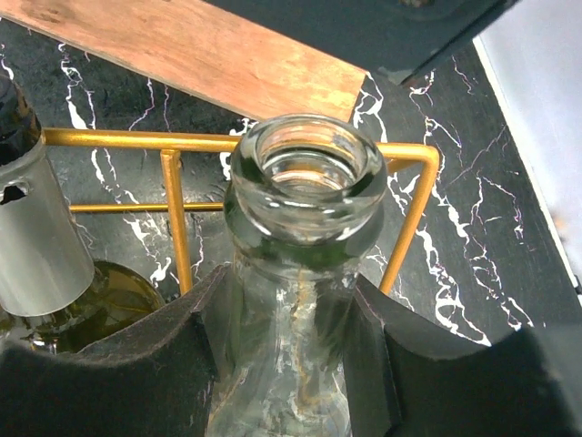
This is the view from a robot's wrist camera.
(1) Looking at this photo, what's the depth of the surface at (399,77) in millimetres? Number only.
Solution: 66
(2) Of the surface at (105,126) and the surface at (375,328), which is a longer way from the camera?
Solution: surface at (105,126)
(3) So which is further, the surface at (471,187) or the surface at (359,371)?
Solution: surface at (471,187)
(4) I'd like the distance from the camera to the surface at (574,52). (Unit: millimetres) Number only.
Solution: 307
